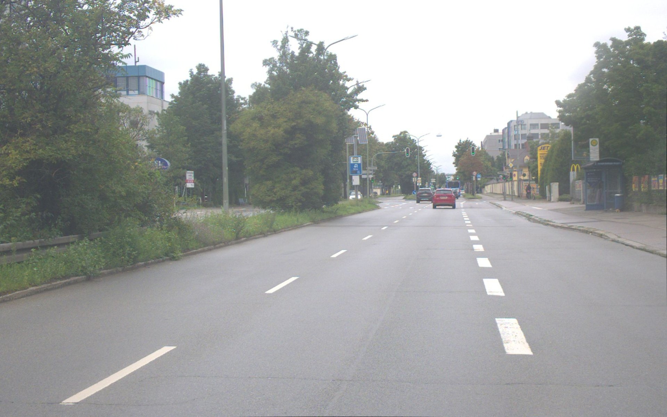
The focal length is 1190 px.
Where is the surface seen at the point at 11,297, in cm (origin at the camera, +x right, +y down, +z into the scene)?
(-419, 121, 1559)

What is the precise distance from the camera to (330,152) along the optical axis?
5305 centimetres

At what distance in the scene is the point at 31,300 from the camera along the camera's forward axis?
52.8ft

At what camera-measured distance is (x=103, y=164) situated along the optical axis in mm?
19913

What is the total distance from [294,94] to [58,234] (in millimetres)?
35430

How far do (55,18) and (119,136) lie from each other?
2.23 metres

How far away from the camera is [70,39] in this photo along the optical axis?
20037 mm

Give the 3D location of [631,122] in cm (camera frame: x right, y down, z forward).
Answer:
(1475, -400, 5850)

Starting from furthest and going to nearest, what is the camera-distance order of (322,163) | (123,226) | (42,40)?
(322,163), (123,226), (42,40)

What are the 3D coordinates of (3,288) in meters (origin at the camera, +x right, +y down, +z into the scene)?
(-4.31, 1.11, 15.66)

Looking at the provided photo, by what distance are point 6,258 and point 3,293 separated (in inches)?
39.6

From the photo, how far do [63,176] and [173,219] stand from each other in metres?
5.85

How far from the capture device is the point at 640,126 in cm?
6154

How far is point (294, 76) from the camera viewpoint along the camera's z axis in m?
55.1

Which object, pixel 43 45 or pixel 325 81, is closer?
pixel 43 45

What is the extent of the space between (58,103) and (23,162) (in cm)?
233

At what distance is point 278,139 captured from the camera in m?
51.9

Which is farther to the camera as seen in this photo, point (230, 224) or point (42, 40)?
point (230, 224)

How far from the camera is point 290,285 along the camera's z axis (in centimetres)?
1845

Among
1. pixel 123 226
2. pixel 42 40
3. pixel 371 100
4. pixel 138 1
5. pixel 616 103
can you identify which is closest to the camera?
pixel 42 40

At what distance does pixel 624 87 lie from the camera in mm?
54783

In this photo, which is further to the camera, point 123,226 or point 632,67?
point 632,67

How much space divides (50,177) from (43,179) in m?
1.18
